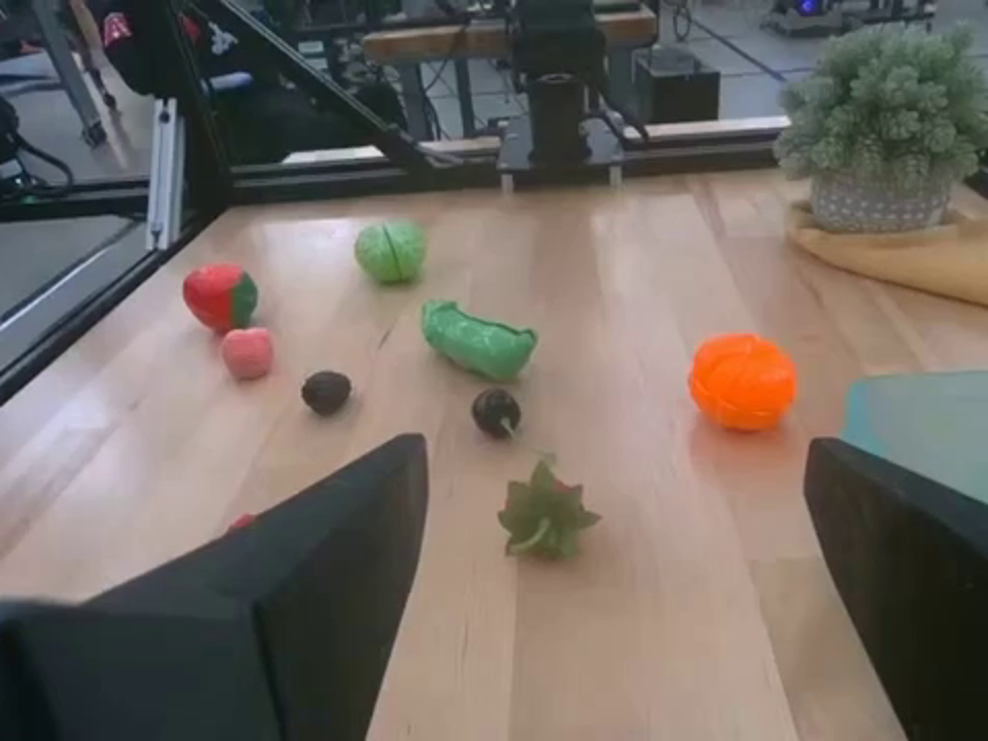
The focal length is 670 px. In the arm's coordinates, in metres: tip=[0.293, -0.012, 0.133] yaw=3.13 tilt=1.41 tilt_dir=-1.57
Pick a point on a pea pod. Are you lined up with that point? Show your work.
Pea pod: at (486, 346)
Going straight down, the gripper lands: below the image
Offset right in the image ~ -0.060 m
Offset up in the image ~ 0.245 m
Image right, in the arm's axes = (cos(yaw), sin(yaw)) = (cos(3.13), sin(3.13)) = (-1.000, 0.012)
Image up, in the arm's axes = (-sin(yaw), cos(yaw)) = (-0.012, -1.000)
Move = offset right * image right + offset up * image up = -0.060 * (-1.000, 0.012) + 0.245 * (-0.012, -1.000) = (0.057, -0.246) m
Goal = tip + move = (0.293, -0.012) + (0.057, -0.246) = (0.350, -0.258) m
Distance to move = sqrt(0.057**2 + (-0.246)**2) = 0.253 m
Lined up (within 0.02 m)? 0.253 >= 0.02, so no
